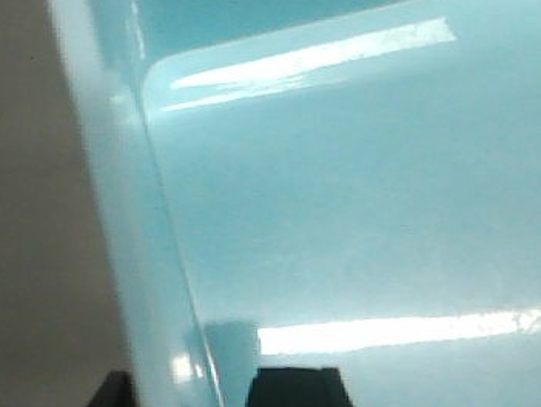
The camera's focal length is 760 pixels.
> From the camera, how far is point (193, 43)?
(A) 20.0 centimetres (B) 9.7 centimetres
A
